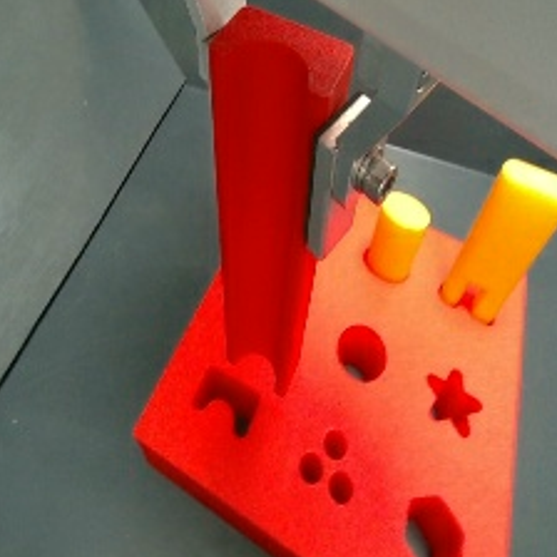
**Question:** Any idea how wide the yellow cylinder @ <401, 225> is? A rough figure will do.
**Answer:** 3 centimetres.

